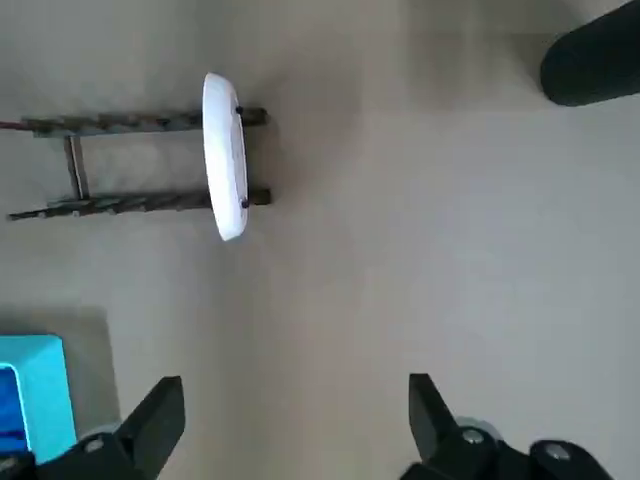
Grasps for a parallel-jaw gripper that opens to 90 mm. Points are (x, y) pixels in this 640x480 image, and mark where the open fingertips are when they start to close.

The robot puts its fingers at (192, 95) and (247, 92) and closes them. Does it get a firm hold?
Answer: No

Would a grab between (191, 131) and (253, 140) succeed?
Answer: Yes

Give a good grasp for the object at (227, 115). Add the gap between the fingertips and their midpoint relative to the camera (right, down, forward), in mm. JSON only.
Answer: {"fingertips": [[203, 162], [246, 161]], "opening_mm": 44, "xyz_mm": [-96, -80, 386]}

